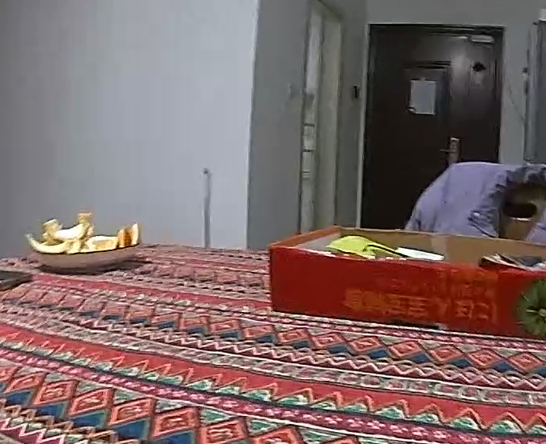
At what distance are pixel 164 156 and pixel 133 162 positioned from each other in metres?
0.220

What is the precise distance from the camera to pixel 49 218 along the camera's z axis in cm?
379.6

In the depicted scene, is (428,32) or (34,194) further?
(428,32)

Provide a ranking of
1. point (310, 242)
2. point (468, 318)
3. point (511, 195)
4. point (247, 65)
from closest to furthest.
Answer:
1. point (468, 318)
2. point (310, 242)
3. point (511, 195)
4. point (247, 65)

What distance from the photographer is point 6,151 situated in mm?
3903

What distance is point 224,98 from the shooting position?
10.672 feet

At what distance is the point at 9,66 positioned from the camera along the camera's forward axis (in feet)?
12.608

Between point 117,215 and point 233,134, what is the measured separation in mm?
911

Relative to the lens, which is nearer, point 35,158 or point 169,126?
point 169,126

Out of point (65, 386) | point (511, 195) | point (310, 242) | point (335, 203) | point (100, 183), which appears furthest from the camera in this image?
point (335, 203)

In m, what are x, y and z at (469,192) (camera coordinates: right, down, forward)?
(0.510, -0.084, 1.502)

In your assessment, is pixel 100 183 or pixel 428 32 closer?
pixel 100 183

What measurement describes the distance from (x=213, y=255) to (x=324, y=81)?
3.694m

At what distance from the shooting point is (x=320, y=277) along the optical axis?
24.08 inches

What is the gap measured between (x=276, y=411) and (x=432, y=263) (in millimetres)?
253

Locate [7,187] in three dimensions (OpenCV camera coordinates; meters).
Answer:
(-1.886, -0.291, 3.925)

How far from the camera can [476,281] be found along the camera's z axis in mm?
543

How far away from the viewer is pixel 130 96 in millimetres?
3472

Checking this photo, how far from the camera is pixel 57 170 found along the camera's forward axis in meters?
3.736

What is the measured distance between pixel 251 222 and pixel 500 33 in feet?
9.619

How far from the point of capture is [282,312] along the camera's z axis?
0.635 metres

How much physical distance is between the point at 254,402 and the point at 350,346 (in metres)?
0.150

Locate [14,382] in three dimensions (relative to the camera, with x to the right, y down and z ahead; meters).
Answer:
(-0.207, 0.116, 0.425)
